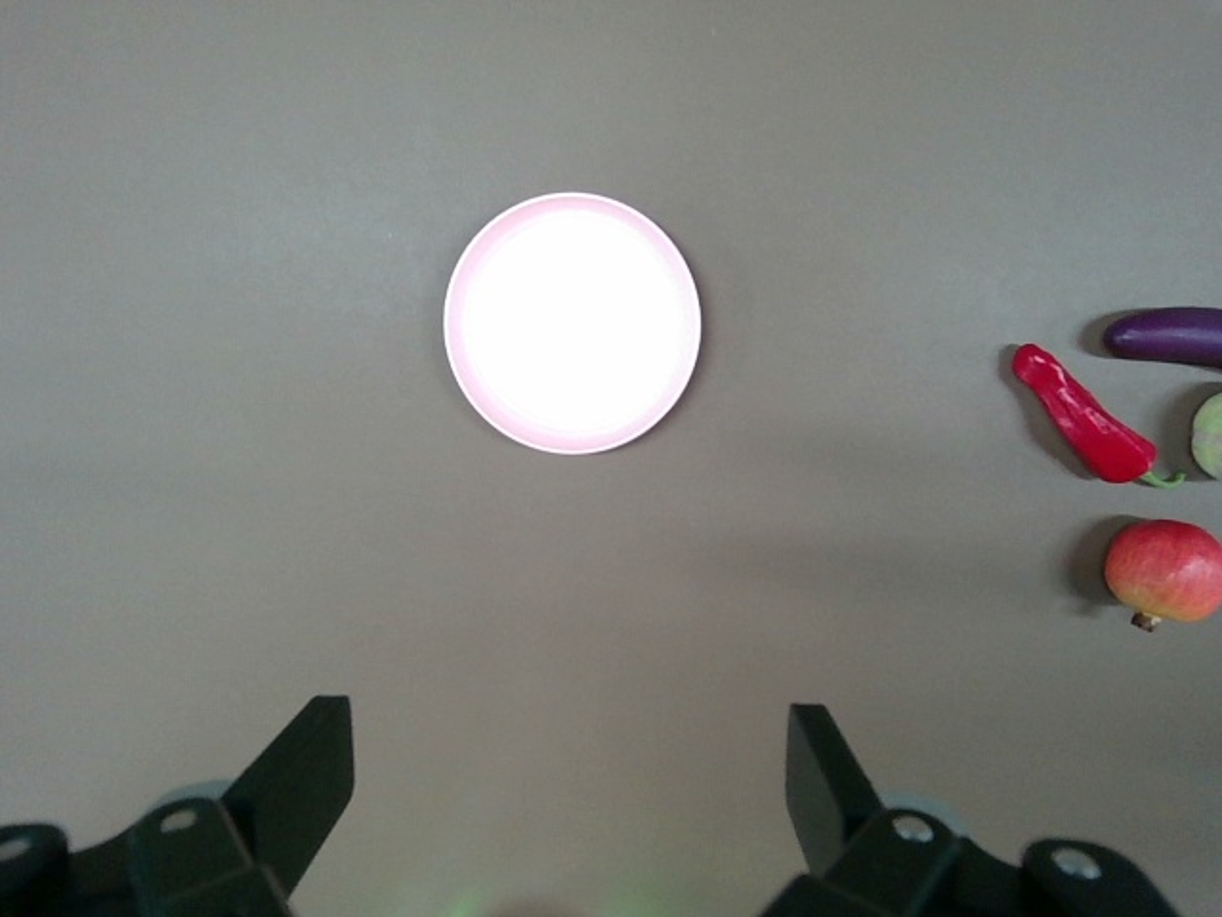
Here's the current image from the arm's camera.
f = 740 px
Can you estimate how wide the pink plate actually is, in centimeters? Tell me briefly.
About 19.6 centimetres.
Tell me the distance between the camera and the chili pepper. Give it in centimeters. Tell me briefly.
Around 56.0 centimetres.
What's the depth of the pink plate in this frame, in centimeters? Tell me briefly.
About 58.5 centimetres.
